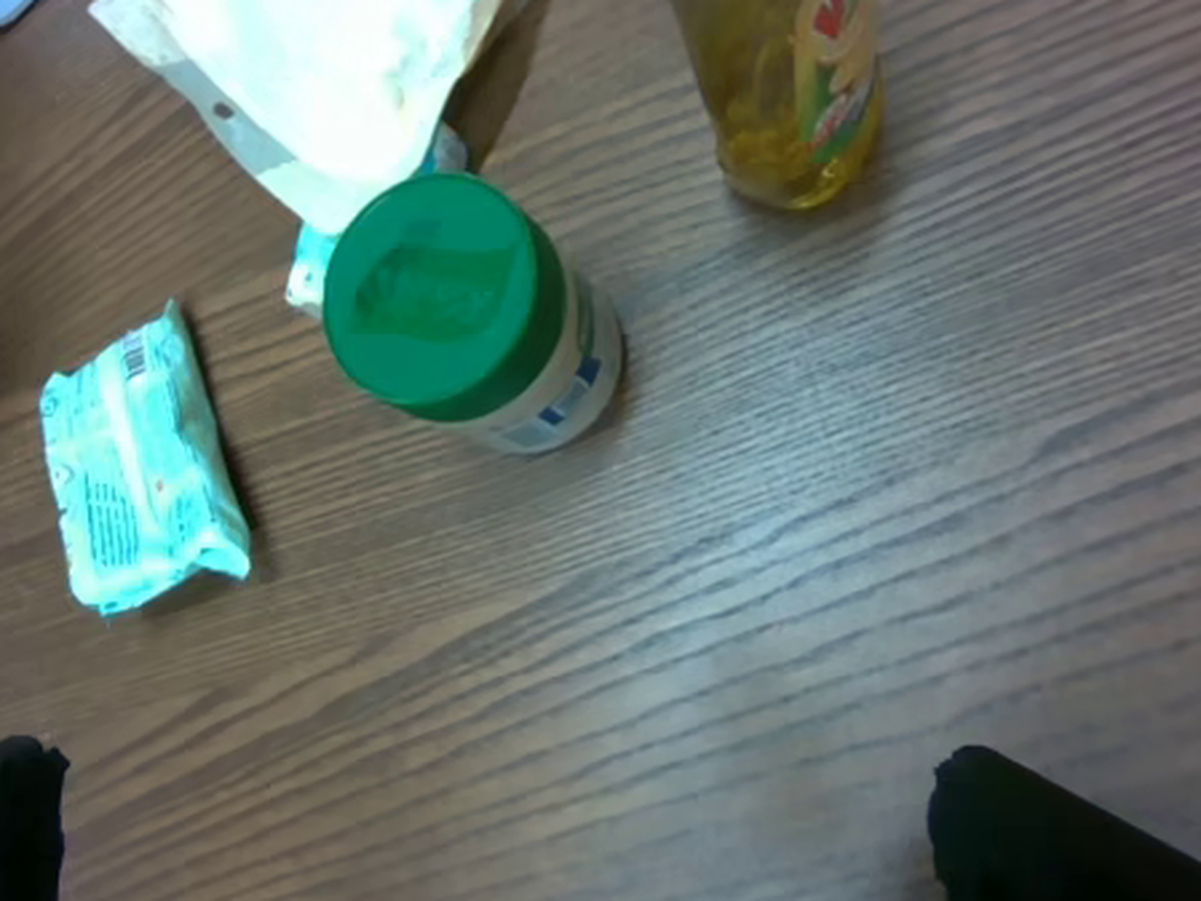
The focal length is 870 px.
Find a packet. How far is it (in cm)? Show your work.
Pixel: (148, 511)
Opposite edges: (53, 481), (218, 436)
Apparent size = √((218 − 53)² + (481 − 436)²) = 171 px
Real size ≈ 7.1 cm
Depth = focal length × real size / apparent size = 870 × 7.1 / 171 = 36.1 cm
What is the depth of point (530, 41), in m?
0.33
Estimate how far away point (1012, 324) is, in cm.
25.2
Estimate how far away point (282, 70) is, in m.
0.32
